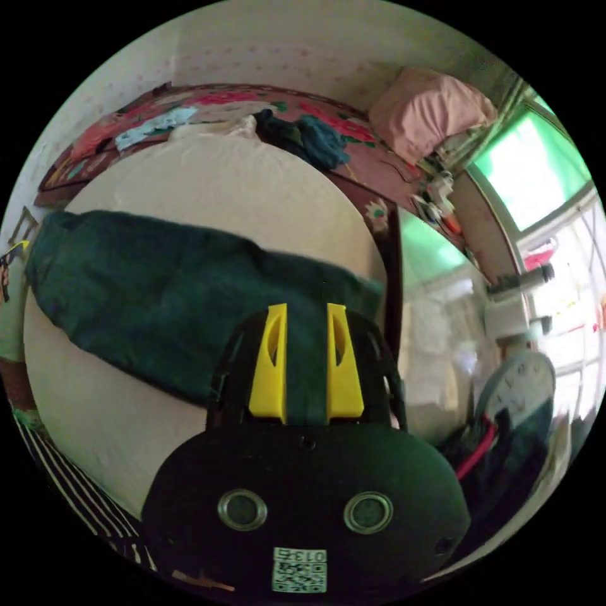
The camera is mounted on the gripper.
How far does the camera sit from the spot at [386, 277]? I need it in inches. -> 14.6 inches
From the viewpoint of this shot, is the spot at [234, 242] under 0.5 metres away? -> yes
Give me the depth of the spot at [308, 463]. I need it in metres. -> 0.039 metres
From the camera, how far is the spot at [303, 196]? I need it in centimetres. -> 36.9 centimetres
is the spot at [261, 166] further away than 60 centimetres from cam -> no
